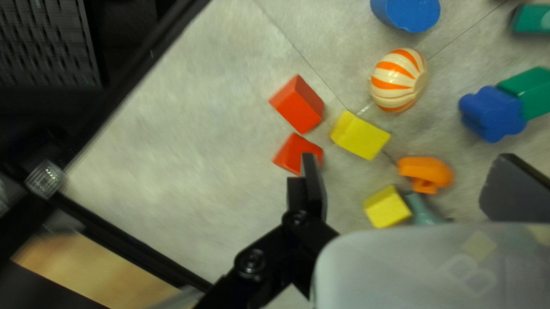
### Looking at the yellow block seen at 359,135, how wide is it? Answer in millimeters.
From the image, the width of the yellow block seen at 359,135 is estimated at 32 mm.

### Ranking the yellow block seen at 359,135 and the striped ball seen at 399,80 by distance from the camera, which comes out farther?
Given the yellow block seen at 359,135 and the striped ball seen at 399,80, the farther one from the lens is the yellow block.

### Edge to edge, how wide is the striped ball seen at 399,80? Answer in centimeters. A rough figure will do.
The striped ball seen at 399,80 has a width of 4 cm.

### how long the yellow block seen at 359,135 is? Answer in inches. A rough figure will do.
The estimate for the length of the yellow block seen at 359,135 is 2 in.

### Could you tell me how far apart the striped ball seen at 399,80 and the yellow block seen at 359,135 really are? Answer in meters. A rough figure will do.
distance from the striped ball seen at 399,80 to the yellow block seen at 359,135 is roughly 0.06 m

